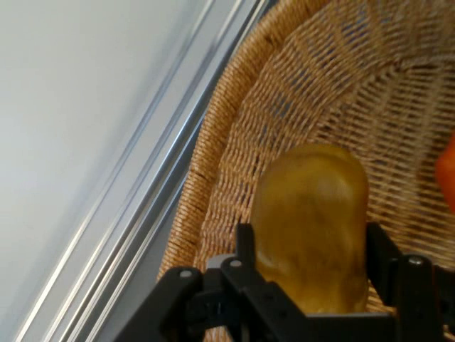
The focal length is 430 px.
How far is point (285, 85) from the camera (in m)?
0.300
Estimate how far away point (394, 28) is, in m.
0.290
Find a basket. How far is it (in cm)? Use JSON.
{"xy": [352, 75], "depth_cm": 30.6}
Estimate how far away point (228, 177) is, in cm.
29.2
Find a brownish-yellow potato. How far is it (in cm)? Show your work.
Pixel: (308, 211)
Edge pixels: (254, 229), (365, 229)
Size in the image = 365 - 254 = 111 px
Real size: about 4.4 cm
Depth = focal length * real size / size in the image = 430 * 4.4 / 111 = 17.0 cm
